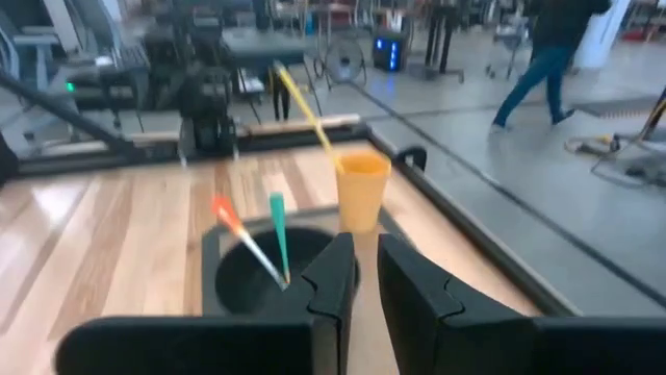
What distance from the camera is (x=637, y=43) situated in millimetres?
5348

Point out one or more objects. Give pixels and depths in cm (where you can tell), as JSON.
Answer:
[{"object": "long yellow stick", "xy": [302, 99]}, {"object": "green-handled utensil", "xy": [278, 225], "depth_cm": 39.7}]

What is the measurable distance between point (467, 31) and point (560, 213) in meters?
4.761

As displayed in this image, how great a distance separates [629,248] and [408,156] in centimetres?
186.3

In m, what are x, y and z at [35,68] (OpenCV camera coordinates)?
(-2.374, -0.964, 2.670)

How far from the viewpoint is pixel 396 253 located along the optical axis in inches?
3.46

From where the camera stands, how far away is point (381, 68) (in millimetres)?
5051

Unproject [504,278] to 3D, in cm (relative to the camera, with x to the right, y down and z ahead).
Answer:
(22.2, 11.6, 43.6)

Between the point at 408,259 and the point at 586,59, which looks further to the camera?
the point at 586,59

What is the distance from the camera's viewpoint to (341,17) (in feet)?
16.549

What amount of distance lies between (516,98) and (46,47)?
4007 millimetres

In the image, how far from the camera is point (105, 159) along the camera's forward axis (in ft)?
2.162

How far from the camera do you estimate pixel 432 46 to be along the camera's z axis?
4.744 m

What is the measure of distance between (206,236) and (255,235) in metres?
0.144

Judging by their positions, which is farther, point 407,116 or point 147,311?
point 407,116

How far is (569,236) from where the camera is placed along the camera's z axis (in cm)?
185.9

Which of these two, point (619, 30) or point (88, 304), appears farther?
point (619, 30)

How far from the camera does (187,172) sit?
659 millimetres
